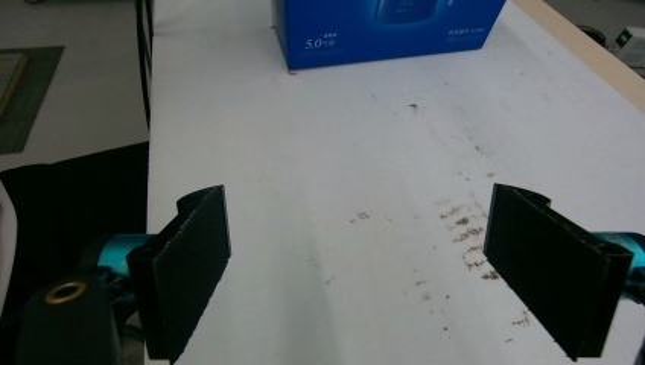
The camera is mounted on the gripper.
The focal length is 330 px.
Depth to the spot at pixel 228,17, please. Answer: Around 42.3 centimetres.
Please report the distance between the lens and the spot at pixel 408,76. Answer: Somewhere near 36.9 centimetres.
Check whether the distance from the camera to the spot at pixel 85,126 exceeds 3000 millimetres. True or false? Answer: false
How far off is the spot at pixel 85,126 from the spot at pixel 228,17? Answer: Straight line: 106.7 centimetres.
